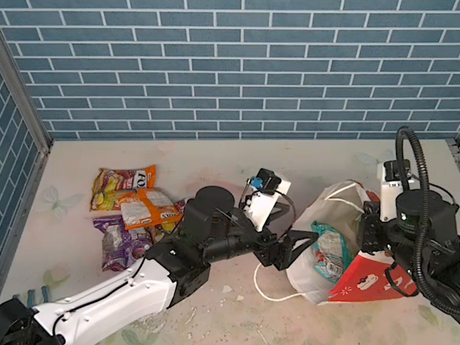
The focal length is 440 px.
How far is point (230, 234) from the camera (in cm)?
67.8
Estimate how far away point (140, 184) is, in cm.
110.3
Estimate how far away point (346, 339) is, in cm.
89.3
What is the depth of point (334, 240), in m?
0.91
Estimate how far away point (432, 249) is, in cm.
54.9
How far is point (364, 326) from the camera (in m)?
0.91
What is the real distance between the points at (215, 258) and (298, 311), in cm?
34.0
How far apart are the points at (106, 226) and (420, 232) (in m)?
0.70
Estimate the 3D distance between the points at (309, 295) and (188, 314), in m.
0.26
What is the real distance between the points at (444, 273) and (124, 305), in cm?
39.4
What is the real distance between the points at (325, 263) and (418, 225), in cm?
32.6
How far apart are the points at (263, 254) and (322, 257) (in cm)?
21.0
